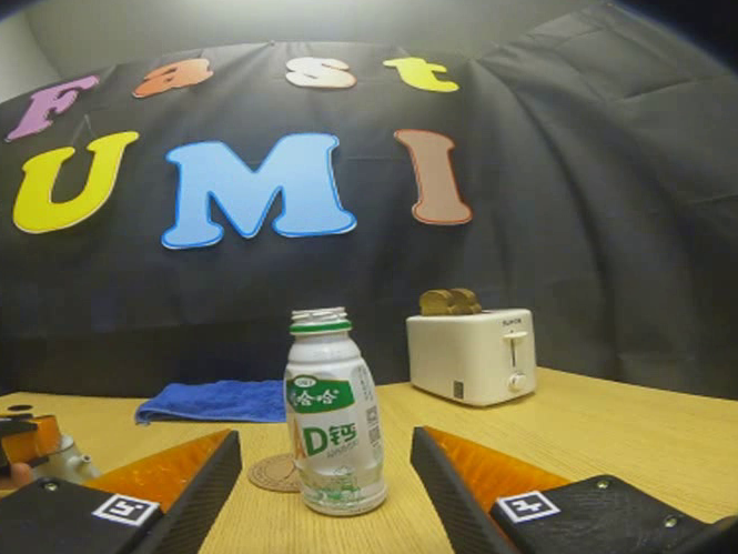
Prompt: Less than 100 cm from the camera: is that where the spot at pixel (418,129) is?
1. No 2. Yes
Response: 2.

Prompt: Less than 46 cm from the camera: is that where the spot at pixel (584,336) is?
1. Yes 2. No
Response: 2.

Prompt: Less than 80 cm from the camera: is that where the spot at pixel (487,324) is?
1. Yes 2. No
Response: 1.

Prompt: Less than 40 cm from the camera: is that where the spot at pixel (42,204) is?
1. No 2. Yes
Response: 1.

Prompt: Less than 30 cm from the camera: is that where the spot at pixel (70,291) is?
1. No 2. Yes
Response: 1.

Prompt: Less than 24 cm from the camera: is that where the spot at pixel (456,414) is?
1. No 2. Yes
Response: 1.

